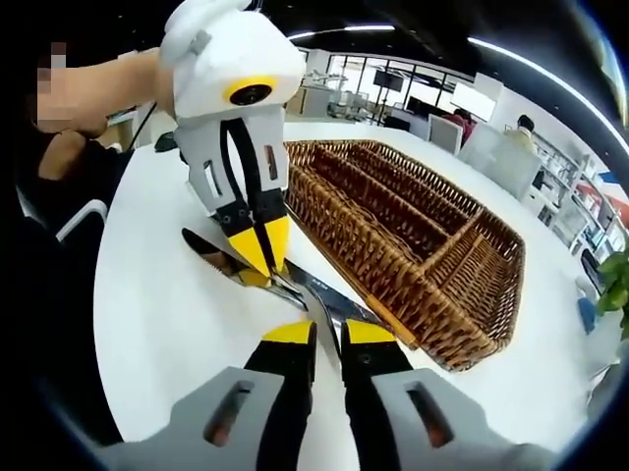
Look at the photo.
Under 0.1 meters from the camera, the surface at (455,284)? Yes or no?
no
Under 0.038 meters from the camera, the surface at (262,357)? Yes or no?
no
Under 0.06 meters from the camera, the surface at (451,326)? Yes or no?
no
Under 0.2 meters from the camera, the surface at (259,200)? Yes or no?
yes
